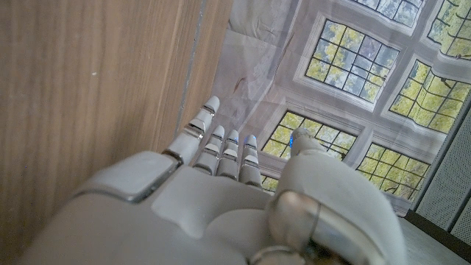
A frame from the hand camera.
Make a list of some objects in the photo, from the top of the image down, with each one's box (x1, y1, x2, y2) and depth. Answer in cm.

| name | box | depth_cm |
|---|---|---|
| printed window backdrop | [305, 20, 399, 102] | 53.4 |
| printed window backdrop | [262, 112, 356, 160] | 60.1 |
| printed window backdrop | [357, 144, 430, 201] | 65.6 |

